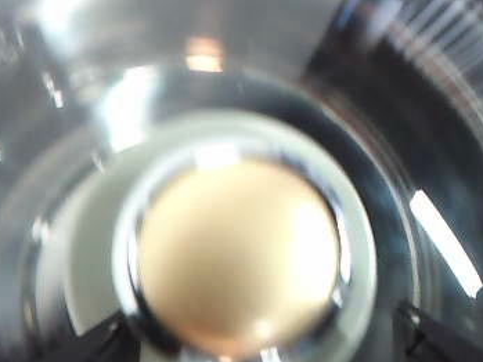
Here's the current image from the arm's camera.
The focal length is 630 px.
jaw tip to the shiny steel pot bowl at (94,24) distance ... 5.2 inches
